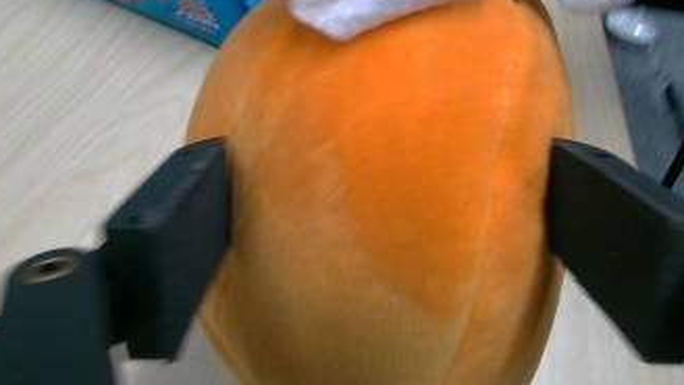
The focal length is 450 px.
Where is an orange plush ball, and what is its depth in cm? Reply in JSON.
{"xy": [387, 281], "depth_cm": 7.4}
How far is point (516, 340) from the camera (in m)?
0.080
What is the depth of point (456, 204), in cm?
7.6
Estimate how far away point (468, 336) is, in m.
0.074
